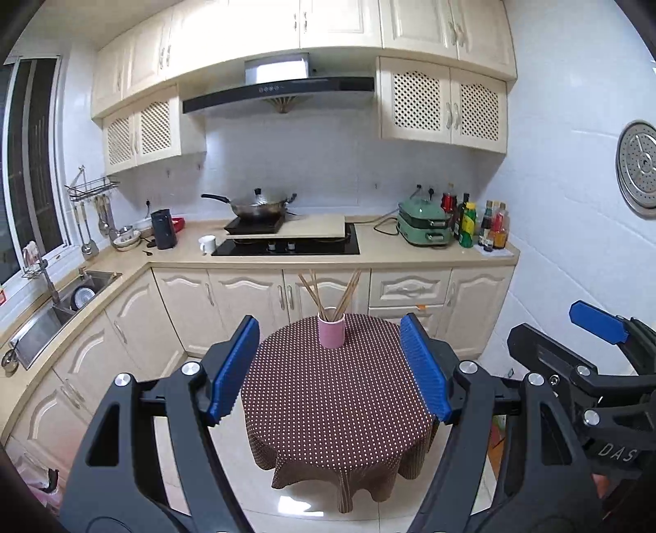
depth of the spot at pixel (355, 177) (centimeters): 148.7
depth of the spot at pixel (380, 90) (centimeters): 99.9
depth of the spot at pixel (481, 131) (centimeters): 102.8
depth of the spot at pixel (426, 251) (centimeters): 117.3
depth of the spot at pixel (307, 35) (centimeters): 81.0
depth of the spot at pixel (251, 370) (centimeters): 65.2
